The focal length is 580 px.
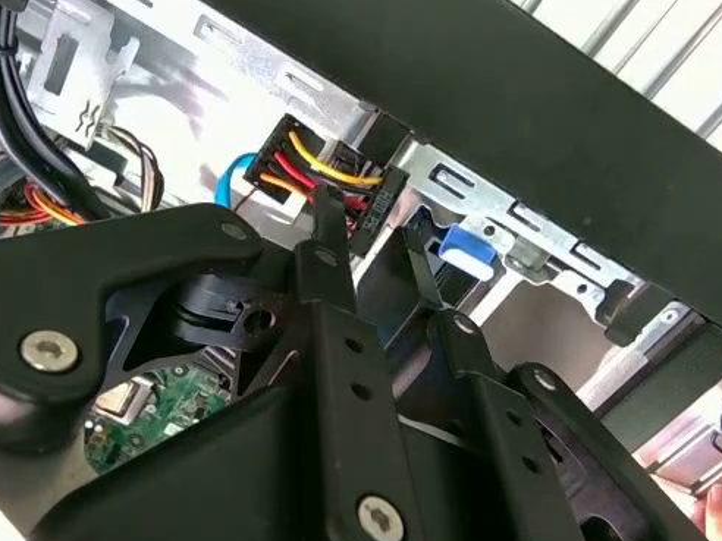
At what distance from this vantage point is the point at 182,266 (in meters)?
0.094

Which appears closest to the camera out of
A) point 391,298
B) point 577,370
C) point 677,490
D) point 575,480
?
point 575,480

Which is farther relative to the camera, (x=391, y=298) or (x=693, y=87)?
(x=693, y=87)

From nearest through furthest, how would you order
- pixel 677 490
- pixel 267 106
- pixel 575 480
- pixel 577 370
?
1. pixel 575 480
2. pixel 577 370
3. pixel 267 106
4. pixel 677 490

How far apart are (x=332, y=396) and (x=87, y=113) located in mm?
228

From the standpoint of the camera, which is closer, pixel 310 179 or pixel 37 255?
pixel 37 255

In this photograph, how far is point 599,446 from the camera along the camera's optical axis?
108mm

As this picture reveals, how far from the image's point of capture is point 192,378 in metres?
0.374

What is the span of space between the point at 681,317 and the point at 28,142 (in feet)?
0.735

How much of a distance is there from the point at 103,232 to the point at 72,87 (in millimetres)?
193

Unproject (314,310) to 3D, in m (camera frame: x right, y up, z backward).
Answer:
(-0.008, -0.007, -0.096)

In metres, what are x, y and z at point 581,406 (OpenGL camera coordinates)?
(0.044, -0.028, -0.120)

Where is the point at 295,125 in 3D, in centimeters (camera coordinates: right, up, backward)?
(-1.9, 4.3, -17.0)

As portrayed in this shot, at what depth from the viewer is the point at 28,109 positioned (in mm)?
187

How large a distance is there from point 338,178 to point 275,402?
0.085 m

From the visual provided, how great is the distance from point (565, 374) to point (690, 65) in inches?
7.90

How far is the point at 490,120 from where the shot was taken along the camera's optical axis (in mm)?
144

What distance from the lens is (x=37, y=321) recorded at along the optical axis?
0.225ft

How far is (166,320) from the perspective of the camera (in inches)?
4.03

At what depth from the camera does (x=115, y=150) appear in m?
0.315

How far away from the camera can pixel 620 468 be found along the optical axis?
0.342ft

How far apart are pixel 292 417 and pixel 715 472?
1.509ft

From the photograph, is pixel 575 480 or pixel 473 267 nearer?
pixel 575 480
